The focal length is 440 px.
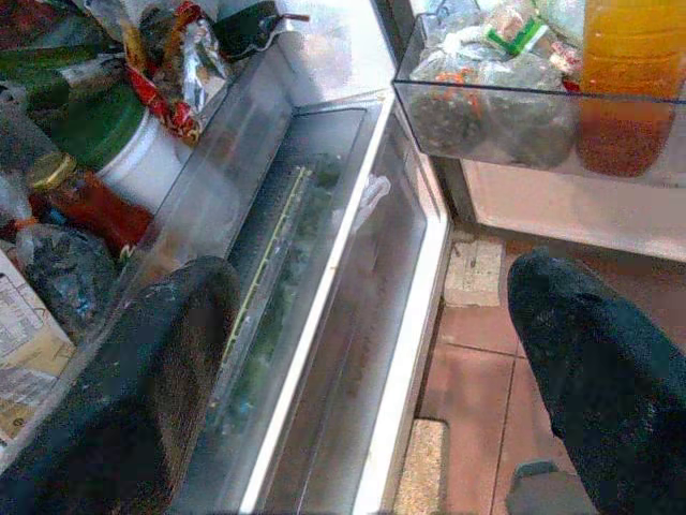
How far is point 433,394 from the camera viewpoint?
711 mm

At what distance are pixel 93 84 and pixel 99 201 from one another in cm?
11.7

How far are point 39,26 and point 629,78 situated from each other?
0.52m

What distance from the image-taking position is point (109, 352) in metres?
0.06

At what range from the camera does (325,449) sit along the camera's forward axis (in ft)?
1.52

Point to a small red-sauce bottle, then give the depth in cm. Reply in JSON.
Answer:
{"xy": [81, 197], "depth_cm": 34.6}

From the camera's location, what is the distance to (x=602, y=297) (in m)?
0.07

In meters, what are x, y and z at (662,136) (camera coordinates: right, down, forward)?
(0.213, -0.079, 0.287)

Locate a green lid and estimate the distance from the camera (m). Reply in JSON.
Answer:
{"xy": [113, 146], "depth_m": 0.371}

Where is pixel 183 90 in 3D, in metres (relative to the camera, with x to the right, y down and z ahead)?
(-0.148, -0.153, 0.404)

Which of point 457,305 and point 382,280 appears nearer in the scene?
point 382,280

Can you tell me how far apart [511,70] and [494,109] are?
0.097ft

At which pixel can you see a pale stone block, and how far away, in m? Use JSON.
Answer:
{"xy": [473, 273], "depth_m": 0.744}

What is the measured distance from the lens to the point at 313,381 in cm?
41.8

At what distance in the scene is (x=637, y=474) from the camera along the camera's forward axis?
0.204 feet

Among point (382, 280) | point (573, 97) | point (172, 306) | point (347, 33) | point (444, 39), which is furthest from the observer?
point (382, 280)

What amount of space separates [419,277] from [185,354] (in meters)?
0.65

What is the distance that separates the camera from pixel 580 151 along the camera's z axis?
0.33 m

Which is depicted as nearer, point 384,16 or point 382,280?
point 384,16

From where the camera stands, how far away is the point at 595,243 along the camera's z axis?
66.3 cm

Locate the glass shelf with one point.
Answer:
(241,106)
